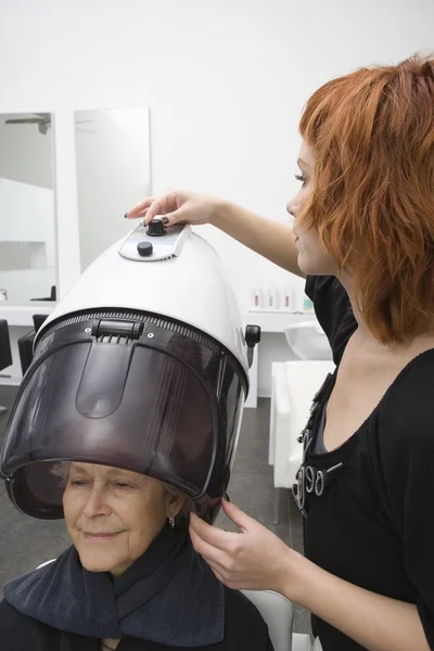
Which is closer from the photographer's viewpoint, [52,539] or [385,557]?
[385,557]

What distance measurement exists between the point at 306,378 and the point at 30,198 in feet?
9.25

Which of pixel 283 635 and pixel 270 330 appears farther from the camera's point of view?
pixel 270 330

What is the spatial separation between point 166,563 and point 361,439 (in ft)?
1.35

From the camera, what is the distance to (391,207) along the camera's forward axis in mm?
617

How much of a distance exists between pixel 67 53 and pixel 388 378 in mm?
3894

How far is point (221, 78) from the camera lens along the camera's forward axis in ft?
11.7

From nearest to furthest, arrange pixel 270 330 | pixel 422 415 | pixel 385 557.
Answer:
pixel 422 415, pixel 385 557, pixel 270 330

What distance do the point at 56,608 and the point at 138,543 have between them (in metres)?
0.20

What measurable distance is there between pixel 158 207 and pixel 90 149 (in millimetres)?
3159

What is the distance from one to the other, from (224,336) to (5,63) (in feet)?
13.3

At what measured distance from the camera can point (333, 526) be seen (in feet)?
2.43

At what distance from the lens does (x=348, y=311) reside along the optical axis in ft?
3.25

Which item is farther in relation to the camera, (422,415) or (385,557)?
(385,557)

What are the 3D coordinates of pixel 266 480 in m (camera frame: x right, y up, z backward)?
(0.27, -0.85, -2.63)

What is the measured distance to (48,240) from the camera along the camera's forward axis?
3.96 m

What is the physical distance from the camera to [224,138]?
3.64 meters

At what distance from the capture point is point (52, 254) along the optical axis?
3.99 m

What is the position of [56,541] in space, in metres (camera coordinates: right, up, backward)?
(-0.71, -0.95, -2.11)

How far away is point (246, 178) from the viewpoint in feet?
12.1

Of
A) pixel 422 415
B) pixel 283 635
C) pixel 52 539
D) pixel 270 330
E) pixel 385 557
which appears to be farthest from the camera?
pixel 270 330

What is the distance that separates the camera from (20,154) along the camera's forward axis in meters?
3.88

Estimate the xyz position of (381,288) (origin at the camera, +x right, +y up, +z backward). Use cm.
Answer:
(23, 5, -67)
